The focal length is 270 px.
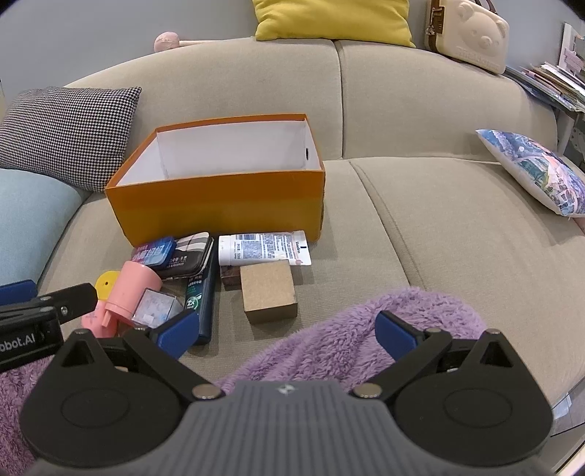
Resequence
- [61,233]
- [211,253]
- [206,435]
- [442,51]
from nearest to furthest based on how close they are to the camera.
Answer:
[206,435] → [211,253] → [61,233] → [442,51]

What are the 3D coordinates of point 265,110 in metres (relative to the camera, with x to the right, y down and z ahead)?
(-0.049, -0.307, 0.564)

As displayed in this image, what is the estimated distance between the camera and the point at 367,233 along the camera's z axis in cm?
42.1

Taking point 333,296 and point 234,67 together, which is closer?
point 333,296

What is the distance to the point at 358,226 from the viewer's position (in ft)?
1.425

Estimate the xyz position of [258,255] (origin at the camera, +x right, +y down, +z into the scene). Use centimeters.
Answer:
(-3.5, 0.8, 32.7)

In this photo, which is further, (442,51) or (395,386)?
(442,51)

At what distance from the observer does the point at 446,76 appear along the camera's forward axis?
1.781 feet

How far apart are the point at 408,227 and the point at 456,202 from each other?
151mm

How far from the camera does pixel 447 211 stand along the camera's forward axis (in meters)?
0.449

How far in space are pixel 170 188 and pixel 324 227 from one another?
23.7cm

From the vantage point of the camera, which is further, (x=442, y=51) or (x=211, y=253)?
(x=442, y=51)

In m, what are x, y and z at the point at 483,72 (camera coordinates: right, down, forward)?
(0.591, -0.532, 0.548)

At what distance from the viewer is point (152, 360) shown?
0.067 meters

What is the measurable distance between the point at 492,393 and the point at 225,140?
0.528 metres

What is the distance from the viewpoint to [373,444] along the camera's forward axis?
0.039 m

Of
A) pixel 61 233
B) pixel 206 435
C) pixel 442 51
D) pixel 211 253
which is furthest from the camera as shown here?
pixel 442 51

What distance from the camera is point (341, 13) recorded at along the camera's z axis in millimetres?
472

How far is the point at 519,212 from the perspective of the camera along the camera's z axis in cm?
43.7

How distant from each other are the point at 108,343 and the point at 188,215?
0.961 ft

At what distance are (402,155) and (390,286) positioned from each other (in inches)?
16.81

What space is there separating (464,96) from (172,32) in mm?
833

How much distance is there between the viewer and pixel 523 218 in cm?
42.3
